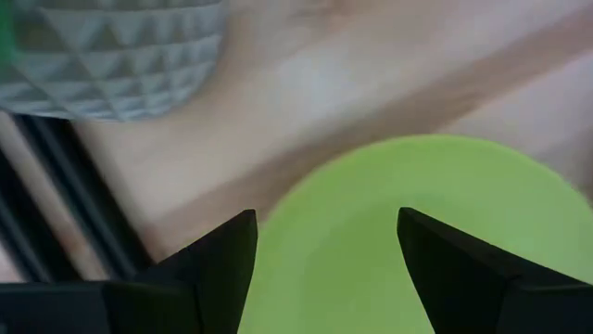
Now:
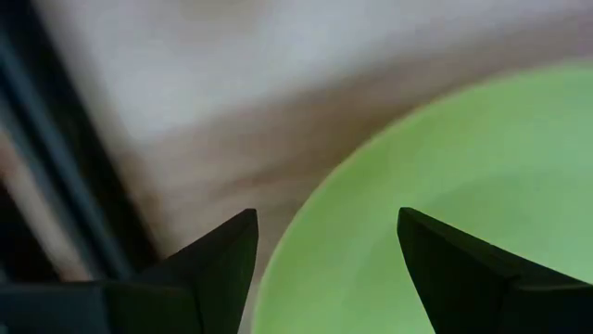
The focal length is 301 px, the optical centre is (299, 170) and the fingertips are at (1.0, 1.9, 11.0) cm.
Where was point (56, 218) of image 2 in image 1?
[105, 276]
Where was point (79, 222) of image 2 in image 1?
[119, 276]
